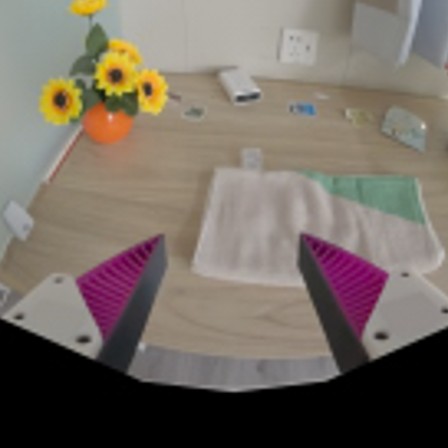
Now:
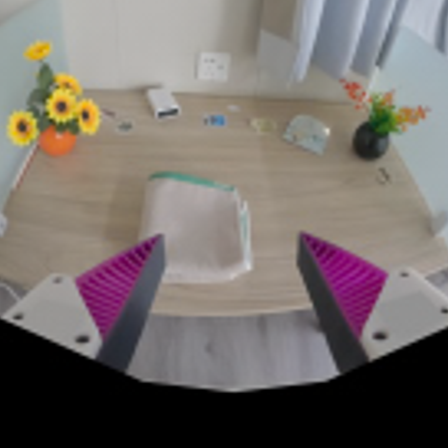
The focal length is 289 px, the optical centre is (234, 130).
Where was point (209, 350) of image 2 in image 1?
[260, 369]
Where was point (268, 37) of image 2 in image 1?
[367, 12]
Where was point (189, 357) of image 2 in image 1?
[237, 375]
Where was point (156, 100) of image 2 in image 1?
[232, 83]
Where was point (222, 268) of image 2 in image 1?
hidden
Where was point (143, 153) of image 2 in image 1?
[218, 143]
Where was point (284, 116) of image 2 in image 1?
[379, 108]
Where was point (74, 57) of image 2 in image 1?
[131, 32]
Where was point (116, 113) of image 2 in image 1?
[183, 97]
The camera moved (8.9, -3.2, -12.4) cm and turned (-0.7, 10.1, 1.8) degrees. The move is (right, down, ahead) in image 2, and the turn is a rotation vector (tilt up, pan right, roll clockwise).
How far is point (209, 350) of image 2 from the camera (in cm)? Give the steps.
In image 1: (260, 369)
Lens distortion: too large to triangulate
Depth ≈ 93.3 cm
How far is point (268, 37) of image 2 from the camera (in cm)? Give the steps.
In image 1: (367, 12)
Lens distortion: too large to triangulate
Depth ≈ 67.4 cm
